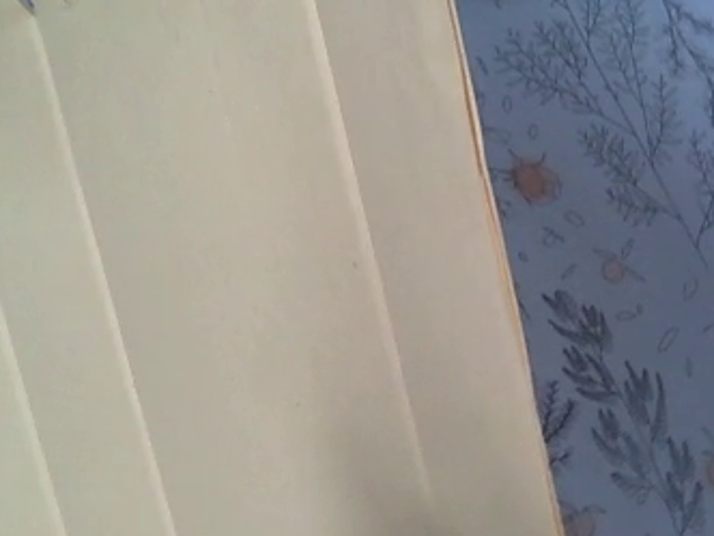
What's the camera's distance to the surface at [143, 302]? No need to be exact.

179 mm

The surface at [697, 362] vs the surface at [254, 160]: is the first one nearer the camera? True or false?

False

Depth estimate for the surface at [241, 76], please. No need to be exact.

136 mm

